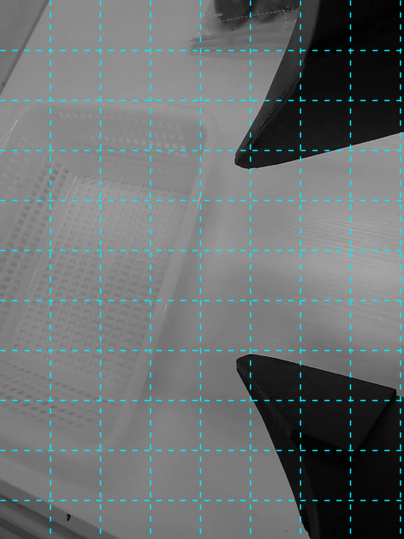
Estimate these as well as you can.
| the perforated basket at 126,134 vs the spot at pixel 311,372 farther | the perforated basket at 126,134 |
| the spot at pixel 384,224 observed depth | 14.5 in |
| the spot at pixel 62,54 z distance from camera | 22.3 in |
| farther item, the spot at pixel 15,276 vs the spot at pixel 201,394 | the spot at pixel 15,276 |
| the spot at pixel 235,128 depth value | 17.5 in |
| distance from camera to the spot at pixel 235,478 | 12.8 in |
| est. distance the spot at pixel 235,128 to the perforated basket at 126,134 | 5.9 in |
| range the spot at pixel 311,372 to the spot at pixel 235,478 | 10.3 in |
